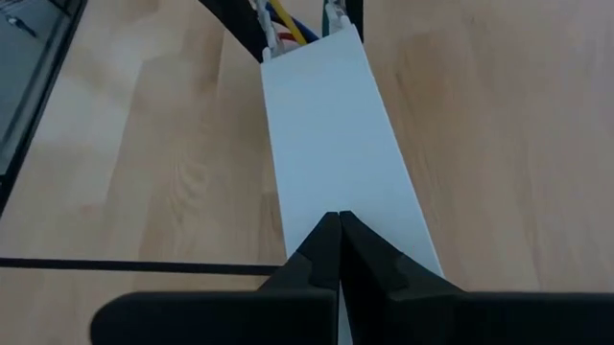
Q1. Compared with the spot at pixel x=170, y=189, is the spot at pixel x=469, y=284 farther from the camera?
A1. nope

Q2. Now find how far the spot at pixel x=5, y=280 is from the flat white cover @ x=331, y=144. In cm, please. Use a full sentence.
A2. The vector from the flat white cover @ x=331, y=144 to the spot at pixel x=5, y=280 has a length of 28.5 cm.

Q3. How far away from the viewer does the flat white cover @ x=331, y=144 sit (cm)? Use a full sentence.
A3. Seen from the camera, the flat white cover @ x=331, y=144 lies at a depth of 13.2 cm.

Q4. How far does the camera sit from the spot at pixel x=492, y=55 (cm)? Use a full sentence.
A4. Measured from the camera, the spot at pixel x=492, y=55 is 18.1 cm away.

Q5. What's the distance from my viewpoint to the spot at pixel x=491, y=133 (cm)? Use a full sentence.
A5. The estimated depth of the spot at pixel x=491, y=133 from the camera is 16.4 cm.

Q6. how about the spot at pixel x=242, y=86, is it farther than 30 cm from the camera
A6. nope

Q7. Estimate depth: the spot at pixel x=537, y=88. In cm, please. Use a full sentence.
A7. The spot at pixel x=537, y=88 is at a depth of 16.5 cm.

